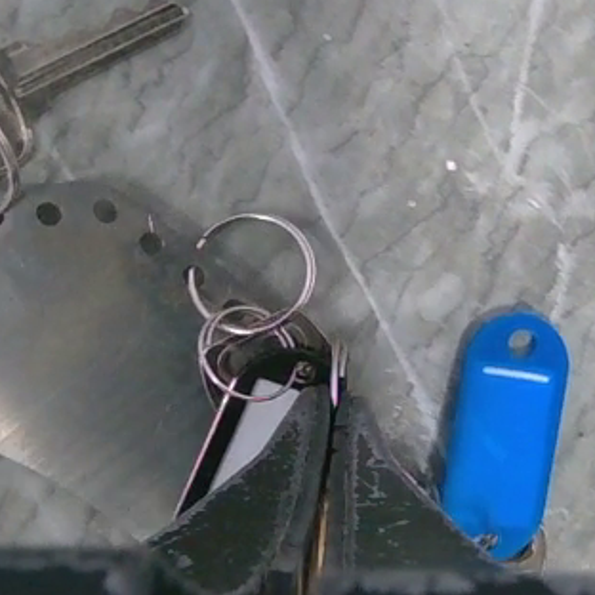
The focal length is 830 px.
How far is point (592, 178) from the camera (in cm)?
16.1
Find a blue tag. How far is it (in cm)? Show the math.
Pixel: (513, 372)
Opposite edges: (450, 425), (556, 443)
Size in the image = √((556 - 450)² + (443 - 425)²) = 108 px
Real size ≈ 2.1 cm
Depth = focal length × real size / size in the image = 830 × 2.1 / 108 = 16.1 cm
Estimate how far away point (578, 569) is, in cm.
18.4
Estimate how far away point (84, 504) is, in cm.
16.0
